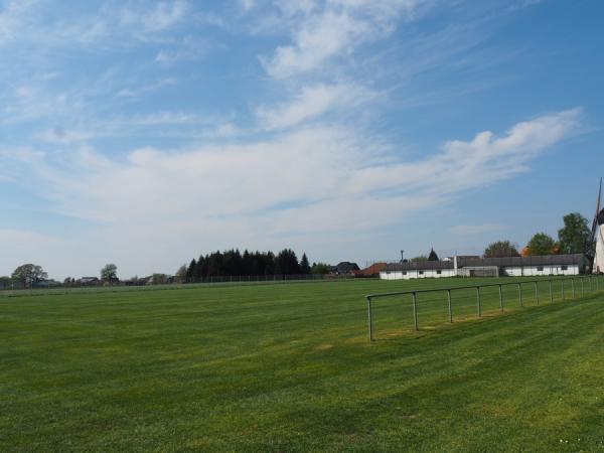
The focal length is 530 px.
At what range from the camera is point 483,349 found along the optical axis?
483 inches

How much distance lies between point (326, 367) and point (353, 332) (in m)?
5.60

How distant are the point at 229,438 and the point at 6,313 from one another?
95.0ft

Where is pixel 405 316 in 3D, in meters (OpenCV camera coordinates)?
(4.10, 3.58, 20.88)

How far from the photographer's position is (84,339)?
16.7 m

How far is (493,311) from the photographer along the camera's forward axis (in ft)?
71.5

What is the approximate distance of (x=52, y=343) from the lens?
1584 cm

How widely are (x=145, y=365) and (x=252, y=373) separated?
2.83 meters

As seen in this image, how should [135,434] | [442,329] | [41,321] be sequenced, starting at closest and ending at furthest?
[135,434]
[442,329]
[41,321]

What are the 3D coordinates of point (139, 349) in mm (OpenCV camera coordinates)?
(-4385, 3326, 14172)

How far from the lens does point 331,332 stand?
16328 millimetres

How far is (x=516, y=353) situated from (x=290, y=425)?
689 centimetres

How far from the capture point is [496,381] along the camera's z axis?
359 inches

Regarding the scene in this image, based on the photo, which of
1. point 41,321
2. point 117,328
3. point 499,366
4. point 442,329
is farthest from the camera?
point 41,321

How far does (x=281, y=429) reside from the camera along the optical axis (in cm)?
665

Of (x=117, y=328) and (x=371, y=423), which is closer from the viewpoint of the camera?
(x=371, y=423)

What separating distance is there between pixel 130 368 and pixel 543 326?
12.2 metres

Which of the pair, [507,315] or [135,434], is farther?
[507,315]

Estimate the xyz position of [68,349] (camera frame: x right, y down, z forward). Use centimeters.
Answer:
(-643, 340, 1450)

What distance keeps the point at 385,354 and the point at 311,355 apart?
5.55 feet

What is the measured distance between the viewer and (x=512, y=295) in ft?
109

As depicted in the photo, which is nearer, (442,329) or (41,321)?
(442,329)

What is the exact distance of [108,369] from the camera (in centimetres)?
1134
